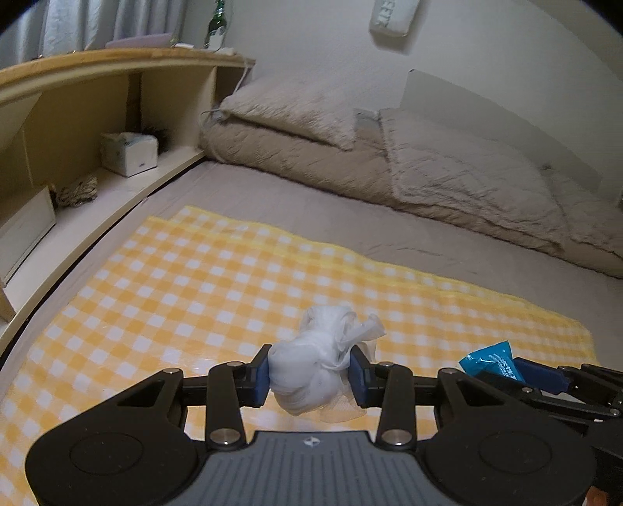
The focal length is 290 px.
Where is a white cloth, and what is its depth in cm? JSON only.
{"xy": [308, 366], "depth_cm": 13.0}
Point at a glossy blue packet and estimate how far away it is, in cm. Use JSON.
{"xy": [494, 359], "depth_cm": 17.3}
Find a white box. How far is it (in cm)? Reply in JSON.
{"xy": [128, 153], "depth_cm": 48.9}
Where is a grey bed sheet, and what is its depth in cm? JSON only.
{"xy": [379, 232], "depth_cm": 61.5}
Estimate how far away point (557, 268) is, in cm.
69.4
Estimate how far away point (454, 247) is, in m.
0.634
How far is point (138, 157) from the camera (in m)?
0.516
